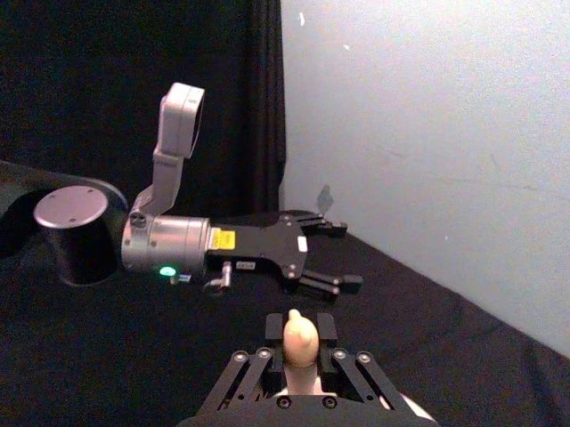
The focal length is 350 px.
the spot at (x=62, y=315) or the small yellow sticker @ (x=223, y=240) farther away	The spot at (x=62, y=315)
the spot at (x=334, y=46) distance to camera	72.0 centimetres
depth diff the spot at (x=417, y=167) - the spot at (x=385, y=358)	18.3 centimetres
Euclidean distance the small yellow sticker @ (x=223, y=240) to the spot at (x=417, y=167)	37.5 centimetres
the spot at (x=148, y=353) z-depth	38.3 centimetres
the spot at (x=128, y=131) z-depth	82.1 centimetres
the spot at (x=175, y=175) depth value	27.8 centimetres
